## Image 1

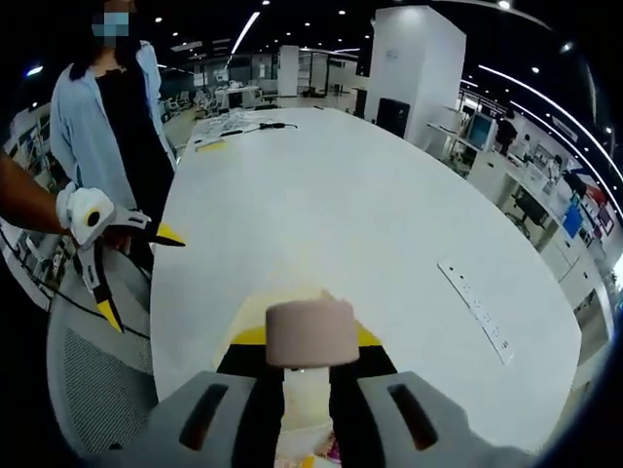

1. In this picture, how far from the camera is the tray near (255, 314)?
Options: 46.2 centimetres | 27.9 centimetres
27.9 centimetres
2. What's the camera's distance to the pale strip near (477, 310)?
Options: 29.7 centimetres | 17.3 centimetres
29.7 centimetres
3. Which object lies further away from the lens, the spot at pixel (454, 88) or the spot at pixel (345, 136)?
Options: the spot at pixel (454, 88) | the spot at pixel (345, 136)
the spot at pixel (454, 88)
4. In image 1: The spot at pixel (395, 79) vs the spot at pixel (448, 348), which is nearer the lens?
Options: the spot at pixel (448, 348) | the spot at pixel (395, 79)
the spot at pixel (448, 348)
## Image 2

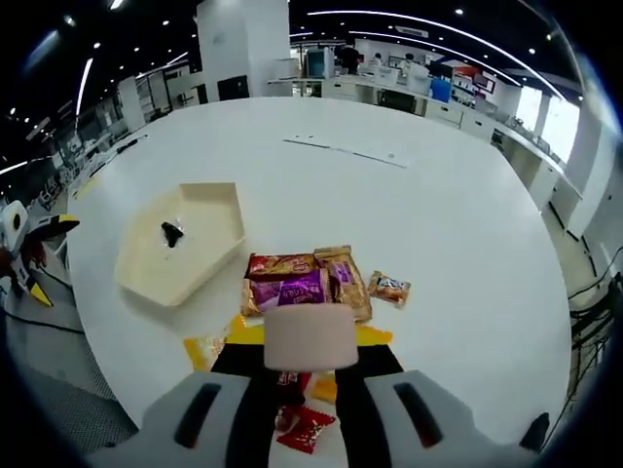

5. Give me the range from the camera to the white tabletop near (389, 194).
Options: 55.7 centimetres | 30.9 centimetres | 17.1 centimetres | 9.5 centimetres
30.9 centimetres
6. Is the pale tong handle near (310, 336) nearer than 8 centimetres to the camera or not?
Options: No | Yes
Yes
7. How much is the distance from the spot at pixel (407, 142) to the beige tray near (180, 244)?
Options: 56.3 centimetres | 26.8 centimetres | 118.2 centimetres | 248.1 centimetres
56.3 centimetres
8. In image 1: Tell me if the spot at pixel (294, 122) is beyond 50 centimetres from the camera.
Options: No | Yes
Yes
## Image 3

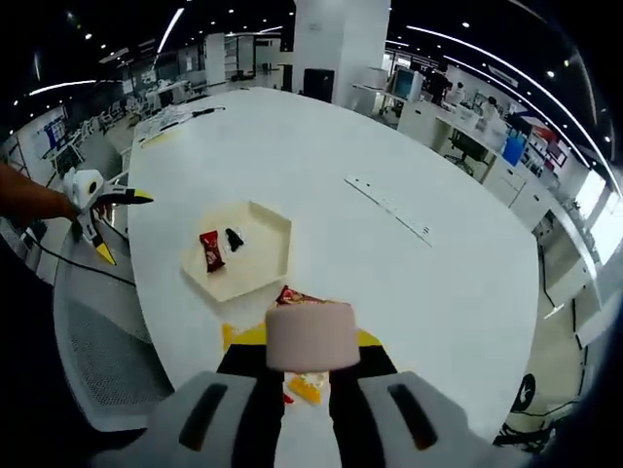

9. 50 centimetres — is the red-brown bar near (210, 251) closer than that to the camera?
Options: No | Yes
Yes
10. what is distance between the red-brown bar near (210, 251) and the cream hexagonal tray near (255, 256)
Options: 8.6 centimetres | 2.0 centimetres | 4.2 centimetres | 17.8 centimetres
8.6 centimetres
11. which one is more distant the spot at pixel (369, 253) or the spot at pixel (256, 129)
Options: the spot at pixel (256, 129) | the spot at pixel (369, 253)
the spot at pixel (256, 129)
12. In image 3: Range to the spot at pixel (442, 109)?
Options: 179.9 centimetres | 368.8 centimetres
179.9 centimetres
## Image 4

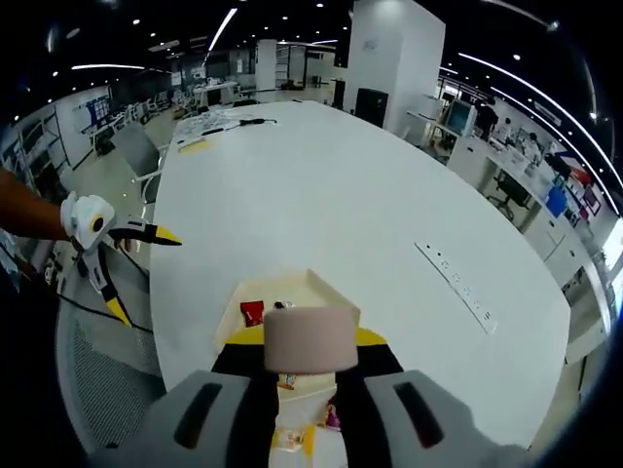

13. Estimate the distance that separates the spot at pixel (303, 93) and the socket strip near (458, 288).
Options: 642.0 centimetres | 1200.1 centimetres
642.0 centimetres
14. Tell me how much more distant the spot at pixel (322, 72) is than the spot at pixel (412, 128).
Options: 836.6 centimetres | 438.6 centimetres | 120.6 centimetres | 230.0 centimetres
230.0 centimetres
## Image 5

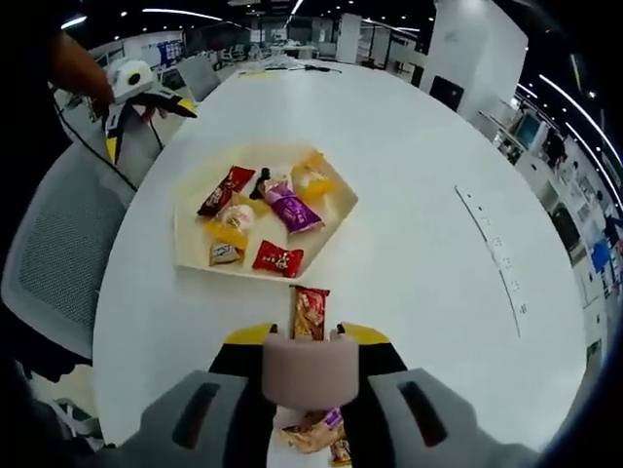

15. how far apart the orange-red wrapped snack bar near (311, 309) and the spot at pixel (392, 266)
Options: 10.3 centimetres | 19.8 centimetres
10.3 centimetres
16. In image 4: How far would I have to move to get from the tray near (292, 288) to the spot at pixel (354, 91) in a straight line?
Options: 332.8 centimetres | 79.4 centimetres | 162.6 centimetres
332.8 centimetres
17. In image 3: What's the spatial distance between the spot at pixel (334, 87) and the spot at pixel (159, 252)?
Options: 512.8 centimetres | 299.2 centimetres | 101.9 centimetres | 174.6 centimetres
299.2 centimetres
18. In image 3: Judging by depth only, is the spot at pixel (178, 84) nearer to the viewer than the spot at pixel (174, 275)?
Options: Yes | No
No
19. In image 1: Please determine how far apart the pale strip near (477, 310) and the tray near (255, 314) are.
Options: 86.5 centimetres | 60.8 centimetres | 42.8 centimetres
42.8 centimetres
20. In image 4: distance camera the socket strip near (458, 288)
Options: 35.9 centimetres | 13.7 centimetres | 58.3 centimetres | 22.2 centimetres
35.9 centimetres
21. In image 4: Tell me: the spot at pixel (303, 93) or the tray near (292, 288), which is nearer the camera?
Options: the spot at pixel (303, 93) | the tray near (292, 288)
the tray near (292, 288)
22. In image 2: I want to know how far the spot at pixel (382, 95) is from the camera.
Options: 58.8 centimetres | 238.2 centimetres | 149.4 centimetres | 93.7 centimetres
238.2 centimetres
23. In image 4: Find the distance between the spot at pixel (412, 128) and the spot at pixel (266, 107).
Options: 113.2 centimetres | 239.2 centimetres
239.2 centimetres
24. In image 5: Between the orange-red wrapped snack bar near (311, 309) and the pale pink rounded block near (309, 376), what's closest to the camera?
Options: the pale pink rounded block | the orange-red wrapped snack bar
the pale pink rounded block
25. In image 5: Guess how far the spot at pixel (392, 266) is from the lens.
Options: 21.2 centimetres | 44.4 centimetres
21.2 centimetres
